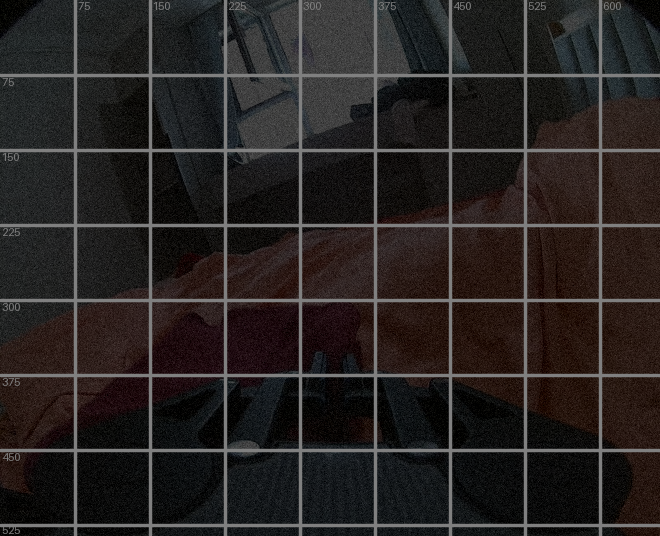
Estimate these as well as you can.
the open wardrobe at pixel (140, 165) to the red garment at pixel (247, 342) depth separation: 167 centimetres.
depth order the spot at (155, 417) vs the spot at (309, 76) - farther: The spot at (309, 76).
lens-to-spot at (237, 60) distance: 201 centimetres.
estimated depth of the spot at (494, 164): 146 centimetres.
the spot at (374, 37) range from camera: 196 centimetres.
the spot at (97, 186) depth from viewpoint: 154 centimetres.
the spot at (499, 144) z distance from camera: 141 centimetres.
